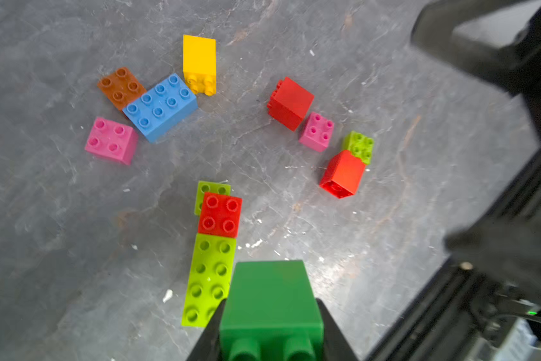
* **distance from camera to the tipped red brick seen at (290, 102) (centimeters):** 23.9
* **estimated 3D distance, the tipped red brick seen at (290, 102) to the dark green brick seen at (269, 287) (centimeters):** 20.2
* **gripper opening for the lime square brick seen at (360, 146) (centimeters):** 3.6
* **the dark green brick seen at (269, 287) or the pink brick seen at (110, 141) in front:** dark green brick
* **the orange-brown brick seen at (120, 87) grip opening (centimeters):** 3.2
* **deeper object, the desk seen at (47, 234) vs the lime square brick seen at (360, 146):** lime square brick
